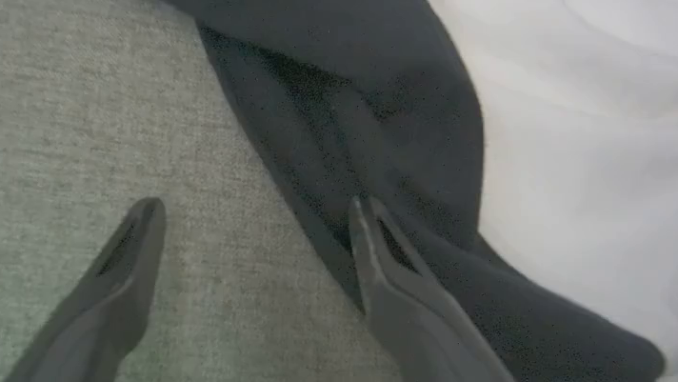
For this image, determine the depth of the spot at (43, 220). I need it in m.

0.099 metres

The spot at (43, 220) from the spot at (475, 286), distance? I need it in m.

0.102 metres

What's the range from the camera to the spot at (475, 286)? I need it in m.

0.120 metres

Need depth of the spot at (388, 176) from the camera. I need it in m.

0.119 metres

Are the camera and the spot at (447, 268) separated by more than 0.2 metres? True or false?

false

